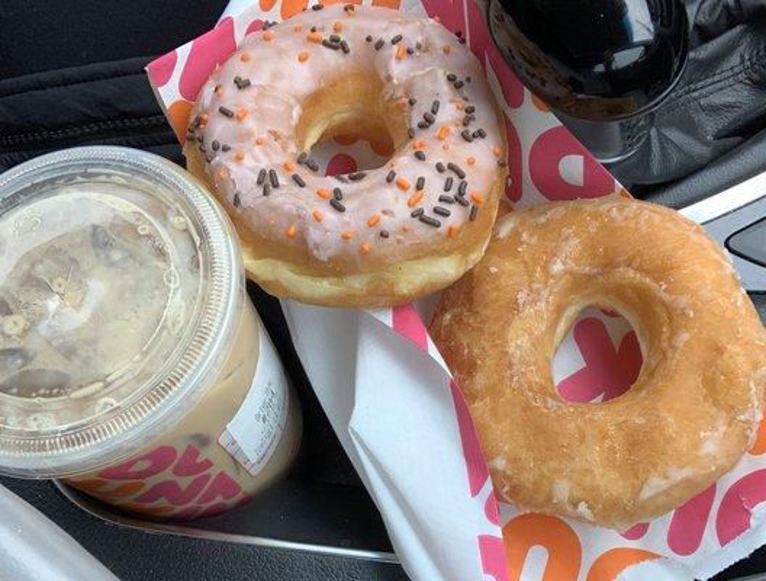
How wide does the glazed donut located at column 354, row 208 measure? Measure in cm. The breadth of the glazed donut located at column 354, row 208 is about 9.4 cm.
If I'm looking through this camera, how far away is the glazed donut located at column 354, row 208? Measure in cm. Along the camera's viewing axis, the glazed donut located at column 354, row 208 is 50.7 cm out.
